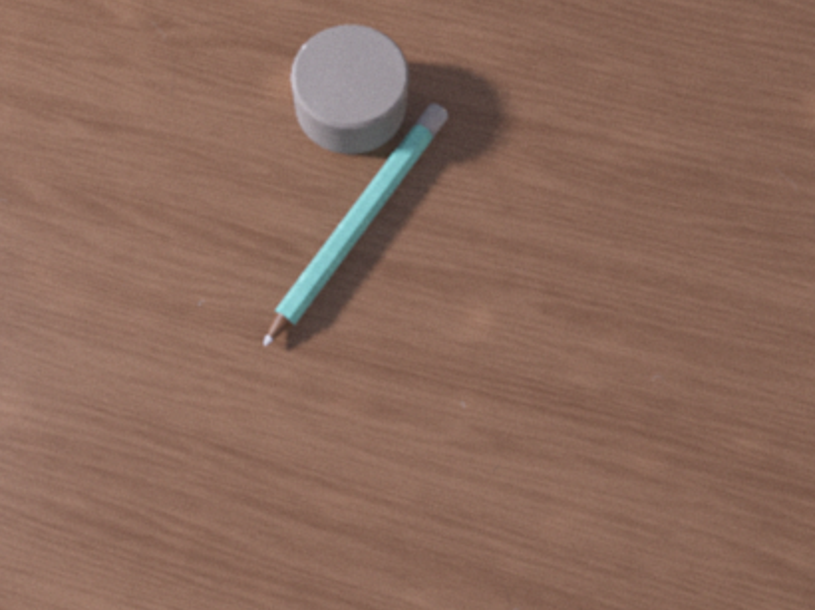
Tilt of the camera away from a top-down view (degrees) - 16 degrees
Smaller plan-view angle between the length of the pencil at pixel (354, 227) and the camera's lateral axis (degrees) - 56 degrees
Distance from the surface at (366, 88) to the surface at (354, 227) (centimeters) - 5 cm
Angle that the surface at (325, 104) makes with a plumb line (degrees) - 89 degrees
